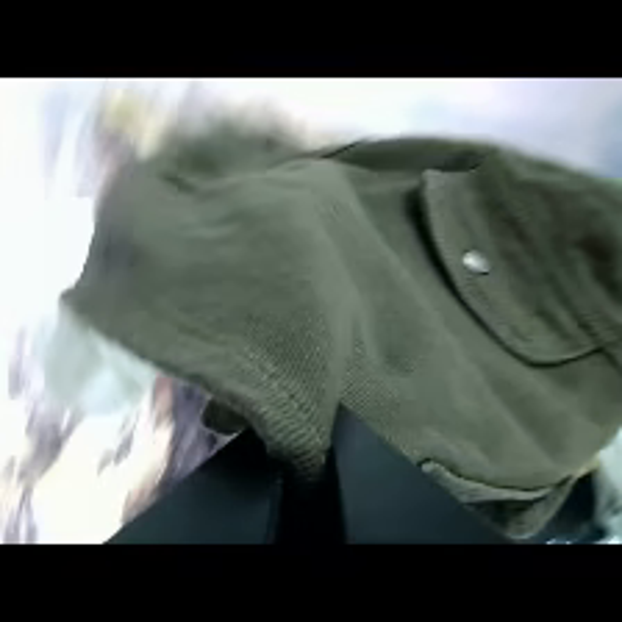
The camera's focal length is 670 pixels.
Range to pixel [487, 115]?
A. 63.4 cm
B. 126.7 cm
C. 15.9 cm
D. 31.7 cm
A.
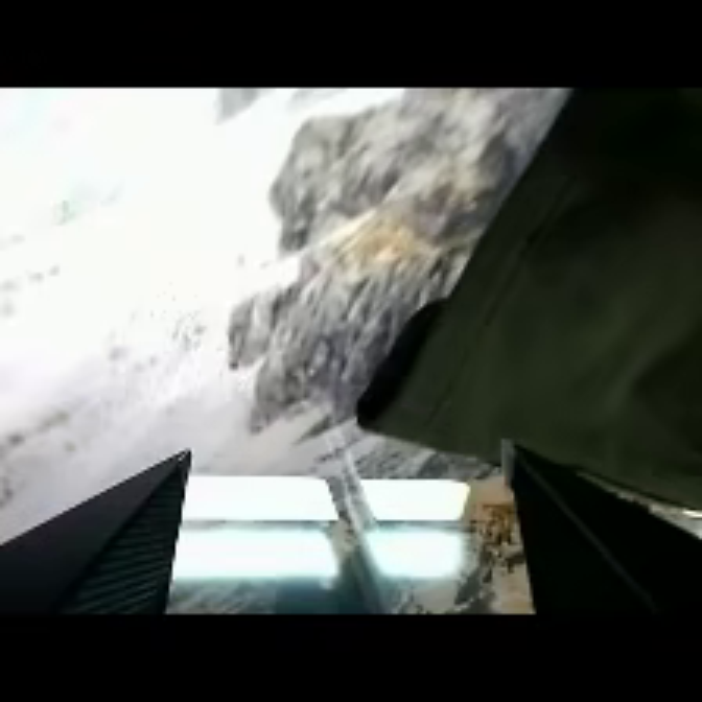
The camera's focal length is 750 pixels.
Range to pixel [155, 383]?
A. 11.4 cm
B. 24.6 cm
B.
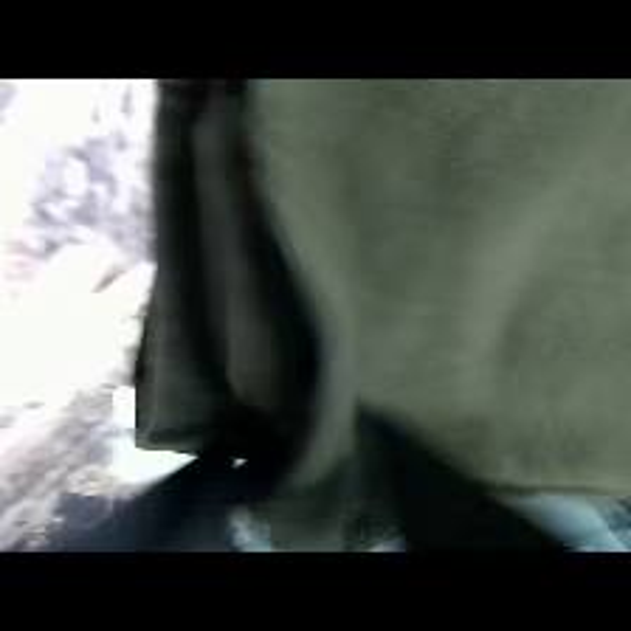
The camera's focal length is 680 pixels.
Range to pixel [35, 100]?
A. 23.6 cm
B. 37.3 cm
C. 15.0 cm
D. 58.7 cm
C.
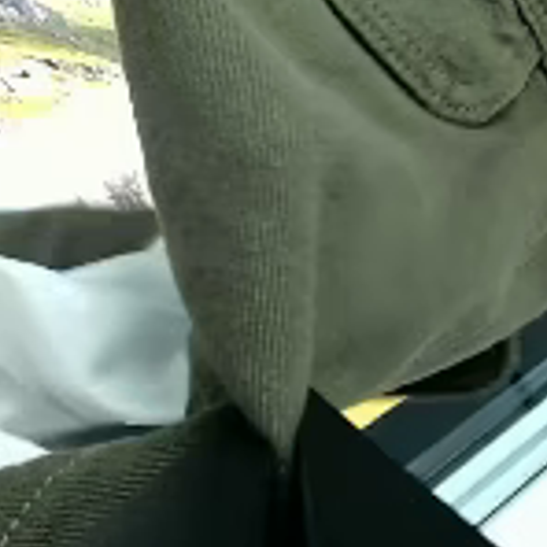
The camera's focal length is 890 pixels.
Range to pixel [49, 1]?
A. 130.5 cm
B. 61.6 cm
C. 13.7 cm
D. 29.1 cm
B.
